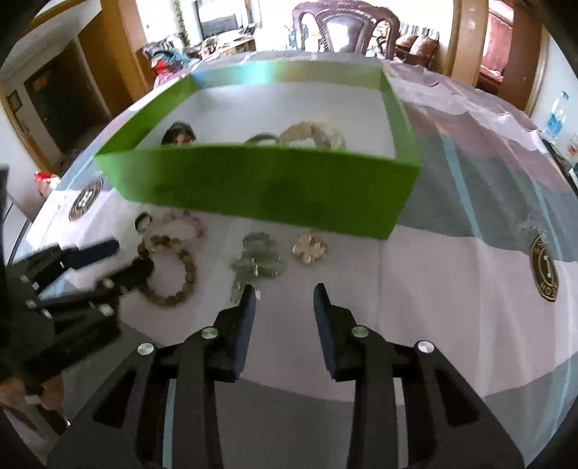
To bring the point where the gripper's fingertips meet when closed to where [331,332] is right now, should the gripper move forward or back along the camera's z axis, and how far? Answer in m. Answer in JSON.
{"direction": "back", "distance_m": 0.048}

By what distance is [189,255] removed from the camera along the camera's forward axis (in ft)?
0.539

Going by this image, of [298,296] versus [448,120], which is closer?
[298,296]

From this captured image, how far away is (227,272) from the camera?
15.5cm

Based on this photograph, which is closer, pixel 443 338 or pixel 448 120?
pixel 443 338

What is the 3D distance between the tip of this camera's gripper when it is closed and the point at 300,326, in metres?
0.022

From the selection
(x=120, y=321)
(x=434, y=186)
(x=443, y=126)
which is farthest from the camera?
(x=443, y=126)

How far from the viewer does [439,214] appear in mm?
163

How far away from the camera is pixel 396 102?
0.142 m

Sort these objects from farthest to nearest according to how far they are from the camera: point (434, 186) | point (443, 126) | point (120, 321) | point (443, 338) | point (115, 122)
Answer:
point (115, 122) > point (443, 126) > point (434, 186) > point (120, 321) > point (443, 338)

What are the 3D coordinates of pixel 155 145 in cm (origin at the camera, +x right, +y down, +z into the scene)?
(-16.3, -11.1, 22.8)

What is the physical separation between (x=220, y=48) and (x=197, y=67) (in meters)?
3.523

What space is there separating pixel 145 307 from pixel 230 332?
4.34 inches

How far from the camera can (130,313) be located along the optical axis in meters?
0.141

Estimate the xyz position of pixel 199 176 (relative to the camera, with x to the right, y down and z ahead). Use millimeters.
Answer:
(-61, -41, 144)

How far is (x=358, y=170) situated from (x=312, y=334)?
0.328ft

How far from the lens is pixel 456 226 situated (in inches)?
6.10

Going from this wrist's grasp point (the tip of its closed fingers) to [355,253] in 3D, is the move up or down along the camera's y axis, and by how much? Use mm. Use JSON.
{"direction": "up", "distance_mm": 23}

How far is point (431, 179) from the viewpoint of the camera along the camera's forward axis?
0.186 meters

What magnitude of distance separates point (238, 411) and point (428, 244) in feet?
0.594

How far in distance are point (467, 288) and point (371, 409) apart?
0.145m

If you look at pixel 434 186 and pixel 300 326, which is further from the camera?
pixel 434 186

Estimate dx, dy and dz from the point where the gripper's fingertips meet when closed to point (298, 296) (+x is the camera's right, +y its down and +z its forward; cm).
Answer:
(0.7, 0.4, 1.3)

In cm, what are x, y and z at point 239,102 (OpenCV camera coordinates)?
(-6.8, -19.4, 28.1)

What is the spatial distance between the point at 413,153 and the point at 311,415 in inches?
6.36

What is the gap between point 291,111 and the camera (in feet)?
0.866

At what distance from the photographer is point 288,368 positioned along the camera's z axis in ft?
0.384
